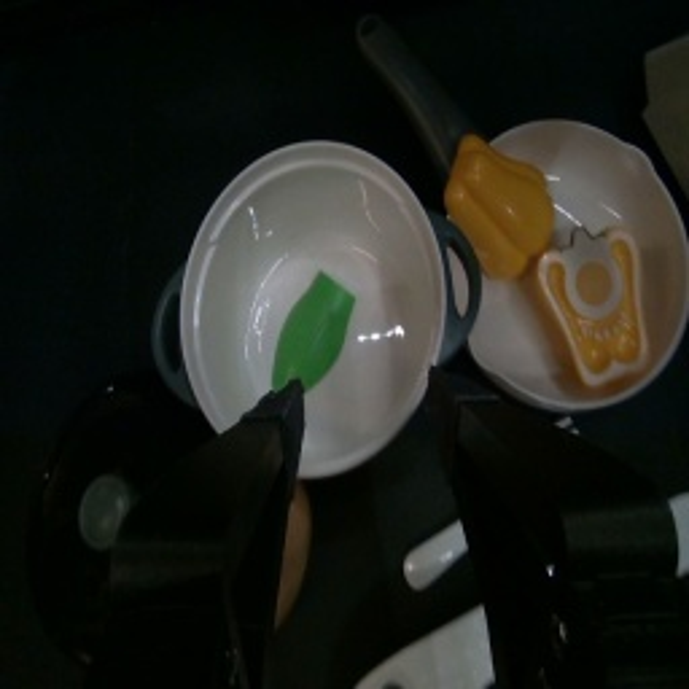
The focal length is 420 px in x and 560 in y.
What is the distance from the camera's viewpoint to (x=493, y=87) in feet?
1.077

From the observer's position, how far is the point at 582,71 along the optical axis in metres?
0.328

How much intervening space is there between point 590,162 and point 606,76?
0.272 ft

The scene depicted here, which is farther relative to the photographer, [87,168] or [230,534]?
[87,168]

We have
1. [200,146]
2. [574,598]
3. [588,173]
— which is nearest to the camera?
[574,598]

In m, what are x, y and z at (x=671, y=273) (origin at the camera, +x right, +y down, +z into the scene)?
(0.201, -0.032, 0.259)

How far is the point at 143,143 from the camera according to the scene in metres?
0.349

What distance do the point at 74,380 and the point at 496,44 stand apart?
1.239 ft

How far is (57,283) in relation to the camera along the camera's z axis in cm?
32.1

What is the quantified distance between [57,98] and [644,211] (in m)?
0.466

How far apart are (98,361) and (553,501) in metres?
0.316

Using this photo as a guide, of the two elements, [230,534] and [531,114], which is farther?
[531,114]

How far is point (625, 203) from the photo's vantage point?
0.914 ft

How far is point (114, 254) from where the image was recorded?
1.066 feet

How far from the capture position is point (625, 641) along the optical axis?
6.5cm

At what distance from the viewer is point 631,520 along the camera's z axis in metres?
0.071

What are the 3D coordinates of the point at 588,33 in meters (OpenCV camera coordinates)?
(0.195, -0.187, 0.337)

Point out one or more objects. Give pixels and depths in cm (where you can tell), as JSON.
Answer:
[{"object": "white pan", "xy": [641, 189], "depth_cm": 27.4}, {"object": "white bowl", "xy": [243, 243]}]
